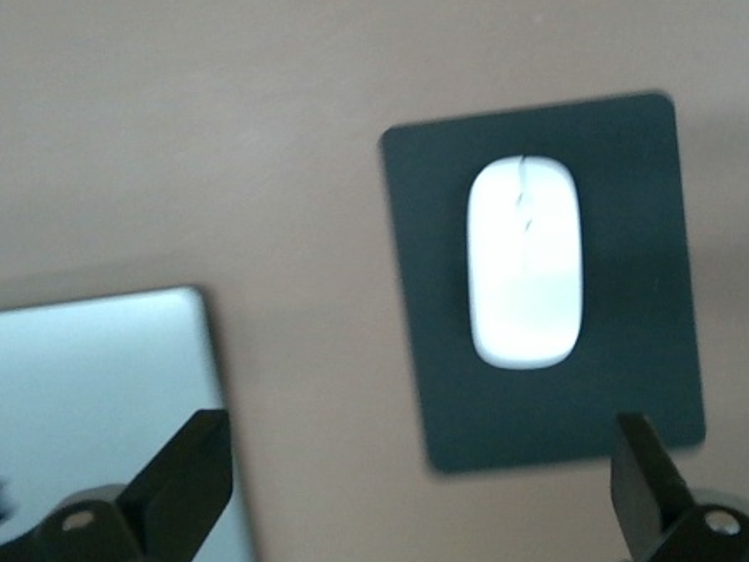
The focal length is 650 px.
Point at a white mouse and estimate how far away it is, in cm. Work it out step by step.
Position in the image: (525, 248)
Endpoints: (524, 156), (524, 368)
Span in the image = 368 - 156 = 212 px
True span ≈ 11.6 cm
Depth = focal length × true span / span in the image = 650 × 11.6 / 212 = 35.6 cm
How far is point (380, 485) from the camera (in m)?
0.385
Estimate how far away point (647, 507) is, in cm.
12.0
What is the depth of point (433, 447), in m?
0.380
